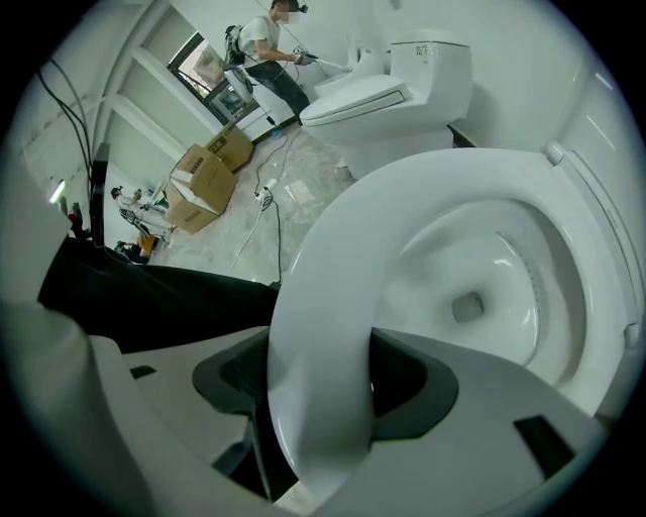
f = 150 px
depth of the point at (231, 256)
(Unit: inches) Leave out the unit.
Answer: 39.6
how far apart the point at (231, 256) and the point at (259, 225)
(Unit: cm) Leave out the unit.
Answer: 31.2
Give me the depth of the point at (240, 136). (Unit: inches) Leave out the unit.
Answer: 59.0
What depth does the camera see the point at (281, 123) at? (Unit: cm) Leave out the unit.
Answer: 164.0
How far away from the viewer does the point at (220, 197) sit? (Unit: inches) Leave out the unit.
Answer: 51.3
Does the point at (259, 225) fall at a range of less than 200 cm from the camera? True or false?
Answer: True
